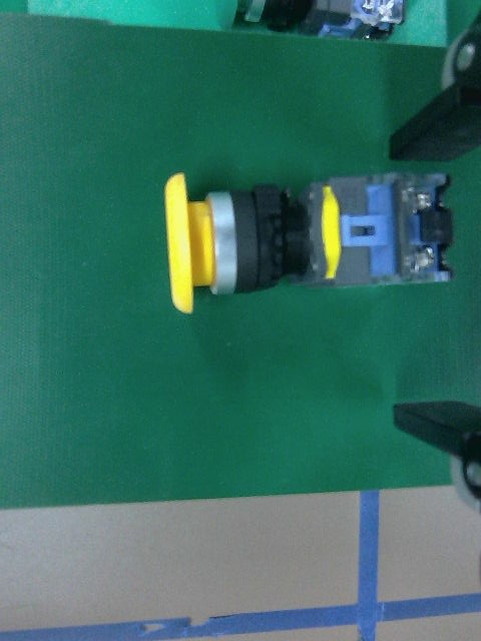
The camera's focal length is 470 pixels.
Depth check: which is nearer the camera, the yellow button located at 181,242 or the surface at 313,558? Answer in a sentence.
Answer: That would be the yellow button located at 181,242.
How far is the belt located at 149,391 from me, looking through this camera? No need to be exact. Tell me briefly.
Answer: About 14 cm.
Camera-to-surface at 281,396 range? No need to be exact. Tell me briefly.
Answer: Somewhere near 15 cm.
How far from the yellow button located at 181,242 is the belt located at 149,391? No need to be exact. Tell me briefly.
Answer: Looks like 5 cm.
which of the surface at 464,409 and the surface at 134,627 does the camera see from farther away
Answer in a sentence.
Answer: That would be the surface at 134,627.
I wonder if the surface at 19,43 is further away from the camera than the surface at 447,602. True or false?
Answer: false
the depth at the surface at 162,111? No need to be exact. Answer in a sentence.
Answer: It's roughly 14 cm from the lens.
